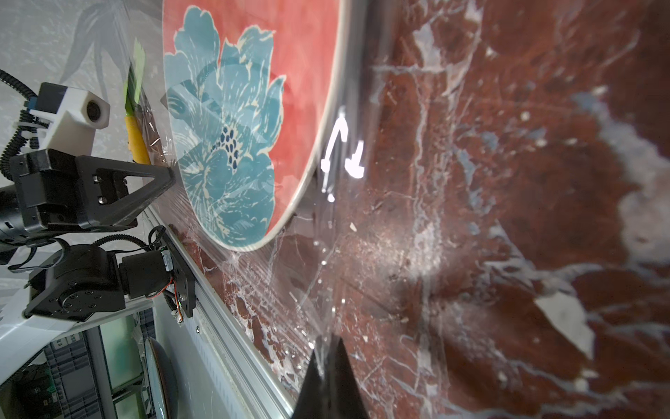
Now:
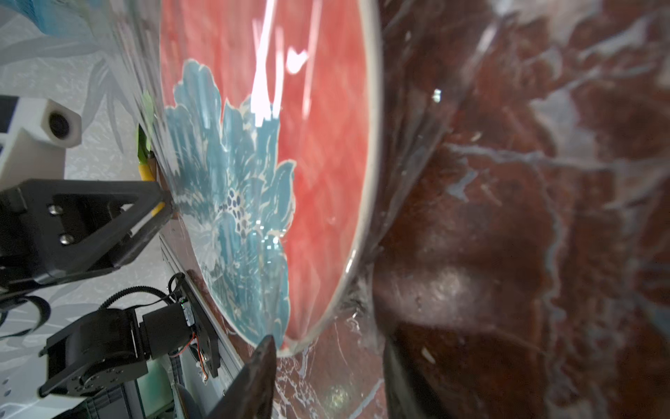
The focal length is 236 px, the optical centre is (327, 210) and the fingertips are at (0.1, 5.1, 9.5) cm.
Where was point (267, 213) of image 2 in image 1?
[258, 135]
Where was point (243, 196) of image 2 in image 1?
[236, 128]
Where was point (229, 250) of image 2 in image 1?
[220, 183]
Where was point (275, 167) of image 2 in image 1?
[267, 88]
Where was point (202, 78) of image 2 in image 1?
[203, 23]
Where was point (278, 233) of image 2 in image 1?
[267, 149]
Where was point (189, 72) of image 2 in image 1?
[190, 19]
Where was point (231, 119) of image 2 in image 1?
[228, 56]
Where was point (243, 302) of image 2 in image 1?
[232, 222]
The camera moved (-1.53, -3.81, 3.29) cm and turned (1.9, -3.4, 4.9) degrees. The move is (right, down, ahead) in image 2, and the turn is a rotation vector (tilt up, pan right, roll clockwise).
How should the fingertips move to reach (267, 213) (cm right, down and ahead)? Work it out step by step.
In image 1: (258, 135)
Lens distortion: small, but non-square pixels can throw off triangulation
Depth by eye ≈ 12.7 cm
Right of the camera = (x - centre x) · depth / focal length = (267 - 327) · 12.7 / 236 = -3.2 cm
Down from the camera = (y - centre y) · depth / focal length = (213 - 210) · 12.7 / 236 = 0.2 cm
From the fingertips = (right, down, depth) - fingertips = (-3.2, 0.2, 12.7) - (0.1, 5.1, 9.5) = (-3.3, -4.9, 3.2) cm
Between the fingers? no
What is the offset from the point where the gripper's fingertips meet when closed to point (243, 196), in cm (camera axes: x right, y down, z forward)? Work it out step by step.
In image 1: (236, 128)
Lens distortion: small, but non-square pixels can throw off triangulation
Depth by eye ≈ 14.2 cm
Right of the camera = (x - centre x) · depth / focal length = (243 - 327) · 14.2 / 236 = -5.1 cm
Down from the camera = (y - centre y) · depth / focal length = (196 - 210) · 14.2 / 236 = -0.8 cm
From the fingertips = (right, down, depth) - fingertips = (-5.1, -0.8, 14.2) - (0.1, 5.1, 9.5) = (-5.2, -5.9, 4.7) cm
Between the fingers? no
